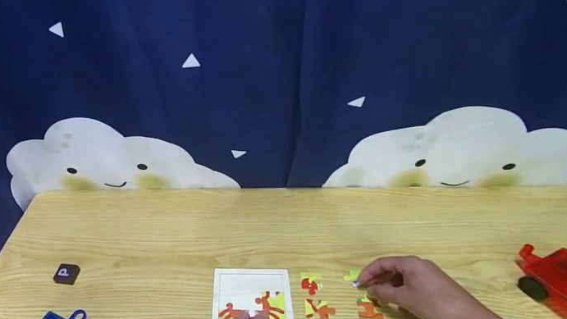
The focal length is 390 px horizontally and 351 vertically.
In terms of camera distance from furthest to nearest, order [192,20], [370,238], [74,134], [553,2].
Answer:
[370,238] > [74,134] > [553,2] > [192,20]

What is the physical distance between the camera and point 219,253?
615 millimetres

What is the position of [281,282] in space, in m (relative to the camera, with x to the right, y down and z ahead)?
(-0.005, 0.195, 0.579)

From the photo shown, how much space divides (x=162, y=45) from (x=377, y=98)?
0.321m

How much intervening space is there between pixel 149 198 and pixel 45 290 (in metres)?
0.239

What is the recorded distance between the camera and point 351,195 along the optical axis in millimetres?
738

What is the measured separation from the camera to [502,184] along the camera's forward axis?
2.505 ft

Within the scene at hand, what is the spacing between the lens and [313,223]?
2.235 ft

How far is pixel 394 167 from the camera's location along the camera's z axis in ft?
2.368

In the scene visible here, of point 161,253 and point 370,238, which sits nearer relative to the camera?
point 161,253

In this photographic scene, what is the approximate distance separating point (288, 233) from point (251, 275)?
0.106 metres

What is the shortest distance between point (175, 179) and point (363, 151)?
333 mm

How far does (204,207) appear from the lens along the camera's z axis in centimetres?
69.5

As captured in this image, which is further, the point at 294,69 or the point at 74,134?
the point at 74,134

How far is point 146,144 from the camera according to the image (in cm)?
62.7

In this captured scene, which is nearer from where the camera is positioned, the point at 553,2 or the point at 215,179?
the point at 553,2

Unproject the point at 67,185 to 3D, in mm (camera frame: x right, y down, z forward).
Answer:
(-410, 57, 688)

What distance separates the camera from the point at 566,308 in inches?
22.66

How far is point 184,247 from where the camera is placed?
0.618m

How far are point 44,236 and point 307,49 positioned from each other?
1.781ft

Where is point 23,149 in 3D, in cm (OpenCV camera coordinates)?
(-44.8, -1.9, 60.9)

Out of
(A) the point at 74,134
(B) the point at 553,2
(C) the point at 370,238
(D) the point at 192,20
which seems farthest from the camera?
(C) the point at 370,238

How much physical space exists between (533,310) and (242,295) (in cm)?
36.8
